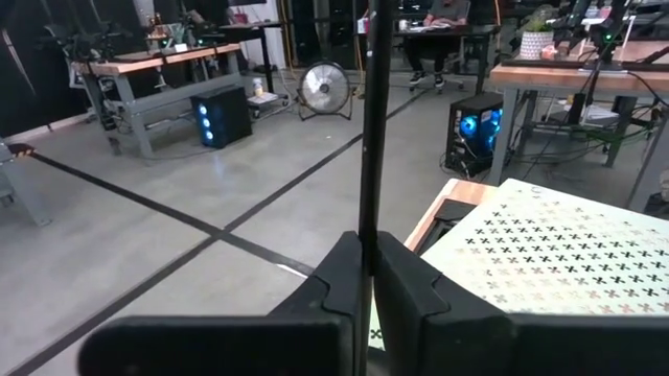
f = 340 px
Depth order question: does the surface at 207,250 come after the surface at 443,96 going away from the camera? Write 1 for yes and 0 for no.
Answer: 0
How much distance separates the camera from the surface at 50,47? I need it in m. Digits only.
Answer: 3.65
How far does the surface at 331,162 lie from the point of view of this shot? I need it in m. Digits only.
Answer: 2.81
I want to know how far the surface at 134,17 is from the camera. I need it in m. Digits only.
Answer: 3.52
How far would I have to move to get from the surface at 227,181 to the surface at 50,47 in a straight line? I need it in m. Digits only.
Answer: 2.88
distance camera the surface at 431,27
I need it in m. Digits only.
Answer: 3.55
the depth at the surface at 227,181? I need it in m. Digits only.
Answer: 2.66
